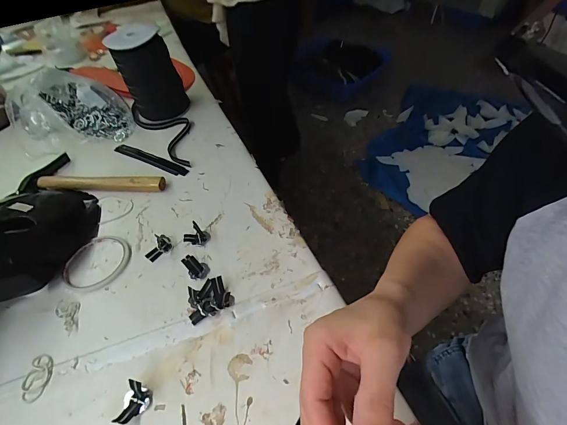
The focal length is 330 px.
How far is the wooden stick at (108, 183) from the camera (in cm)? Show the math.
Opposite edges: (36, 183), (165, 183)
Real size ≈ 20.9 cm
Size in pixels = 165 - 36 = 129 px
Distance = focal length · real size / size in pixels = 330 · 20.9 / 129 = 53.5 cm
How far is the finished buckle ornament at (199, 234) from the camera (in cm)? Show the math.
Opposite edges: (185, 233), (203, 245)
Real size ≈ 2.9 cm
Size in pixels = √((203 - 185)² + (245 - 233)²) = 22 px
Distance = focal length · real size / size in pixels = 330 · 2.9 / 22 = 43.5 cm
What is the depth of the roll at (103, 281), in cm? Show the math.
Opposite edges: (67, 286), (127, 242)
Real size ≈ 9.9 cm
Size in pixels = √((127 - 67)² + (286 - 242)²) = 74 px
Distance = focal length · real size / size in pixels = 330 · 9.9 / 74 = 44.1 cm
